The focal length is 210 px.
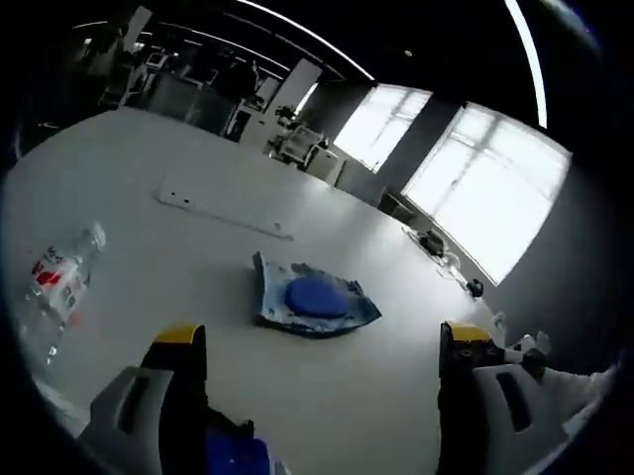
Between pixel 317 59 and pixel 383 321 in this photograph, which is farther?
pixel 317 59

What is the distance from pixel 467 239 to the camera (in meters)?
1.905

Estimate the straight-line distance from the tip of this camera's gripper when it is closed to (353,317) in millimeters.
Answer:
225

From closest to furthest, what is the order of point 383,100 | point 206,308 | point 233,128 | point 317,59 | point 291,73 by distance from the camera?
point 206,308 → point 233,128 → point 383,100 → point 317,59 → point 291,73

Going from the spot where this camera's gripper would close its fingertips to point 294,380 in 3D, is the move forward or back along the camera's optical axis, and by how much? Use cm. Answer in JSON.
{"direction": "forward", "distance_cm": 6.7}

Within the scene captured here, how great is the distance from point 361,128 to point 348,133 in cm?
36.2

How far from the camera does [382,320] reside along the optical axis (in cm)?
38.0

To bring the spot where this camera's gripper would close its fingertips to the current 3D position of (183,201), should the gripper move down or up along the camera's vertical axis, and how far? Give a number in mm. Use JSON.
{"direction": "up", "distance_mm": 111}

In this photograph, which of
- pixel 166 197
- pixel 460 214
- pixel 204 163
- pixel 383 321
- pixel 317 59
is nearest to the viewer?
pixel 166 197

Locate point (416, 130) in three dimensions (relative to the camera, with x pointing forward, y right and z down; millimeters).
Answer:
(2676, 1424, -1595)

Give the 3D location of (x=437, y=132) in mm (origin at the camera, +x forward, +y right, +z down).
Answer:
(2383, 1617, -1453)

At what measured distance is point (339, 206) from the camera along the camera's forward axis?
868mm

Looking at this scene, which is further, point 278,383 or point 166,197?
point 166,197

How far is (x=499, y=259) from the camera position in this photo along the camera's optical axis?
1.546 m

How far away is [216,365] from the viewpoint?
157 mm

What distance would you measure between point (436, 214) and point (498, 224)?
815mm

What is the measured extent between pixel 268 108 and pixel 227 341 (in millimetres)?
5861

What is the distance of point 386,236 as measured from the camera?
3.028 feet

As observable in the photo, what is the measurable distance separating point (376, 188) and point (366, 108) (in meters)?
3.291

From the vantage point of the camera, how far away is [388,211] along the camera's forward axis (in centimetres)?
223.3

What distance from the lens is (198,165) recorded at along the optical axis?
1.479 feet

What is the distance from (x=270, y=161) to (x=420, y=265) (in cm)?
81.0

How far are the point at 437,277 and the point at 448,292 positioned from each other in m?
0.099

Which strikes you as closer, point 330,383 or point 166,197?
point 330,383

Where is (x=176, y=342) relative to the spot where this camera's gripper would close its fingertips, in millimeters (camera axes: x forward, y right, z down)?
(-54, -66, 0)

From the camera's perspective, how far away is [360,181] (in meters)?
1.466

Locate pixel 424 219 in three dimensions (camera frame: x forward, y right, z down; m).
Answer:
(2.317, 1.224, -0.187)
